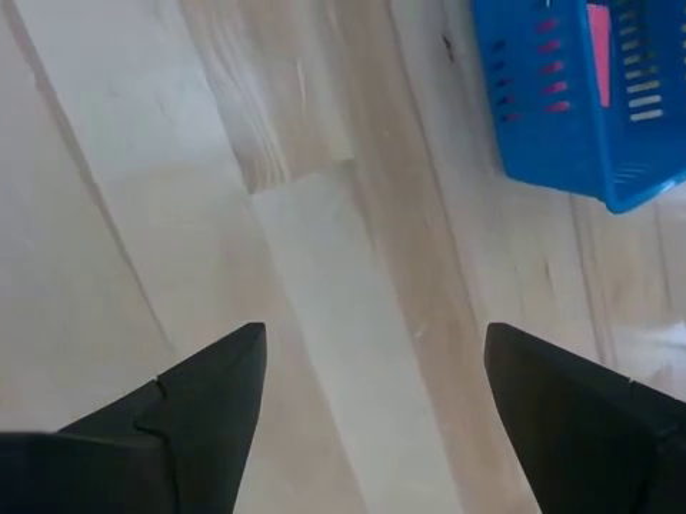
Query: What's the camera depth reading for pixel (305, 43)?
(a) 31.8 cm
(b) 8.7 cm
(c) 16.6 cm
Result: c
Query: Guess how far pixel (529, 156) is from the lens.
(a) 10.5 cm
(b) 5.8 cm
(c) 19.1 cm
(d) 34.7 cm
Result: c
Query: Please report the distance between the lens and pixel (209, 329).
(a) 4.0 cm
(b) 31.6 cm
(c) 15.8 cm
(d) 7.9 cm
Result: c
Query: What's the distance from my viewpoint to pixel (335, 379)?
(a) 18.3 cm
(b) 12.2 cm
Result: a
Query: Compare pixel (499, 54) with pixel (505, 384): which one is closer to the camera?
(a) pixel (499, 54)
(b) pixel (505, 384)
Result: b
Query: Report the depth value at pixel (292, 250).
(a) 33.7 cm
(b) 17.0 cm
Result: b
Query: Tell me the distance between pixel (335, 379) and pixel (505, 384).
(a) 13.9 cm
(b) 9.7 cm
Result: b
